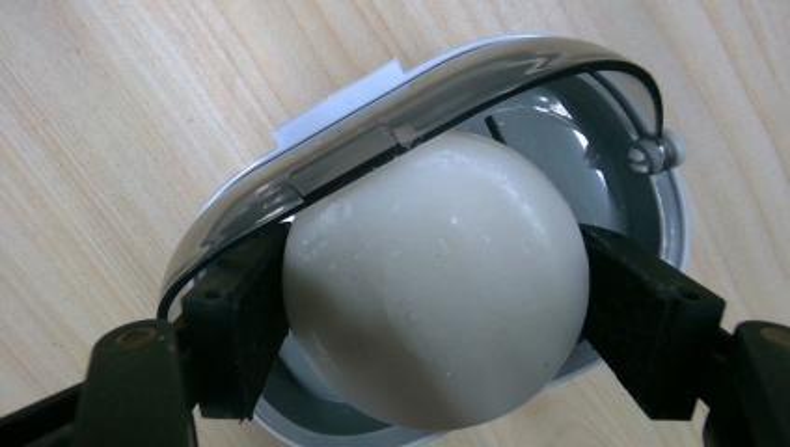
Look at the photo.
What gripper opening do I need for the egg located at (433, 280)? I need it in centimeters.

6.1 cm

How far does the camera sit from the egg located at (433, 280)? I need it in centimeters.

7.5 cm

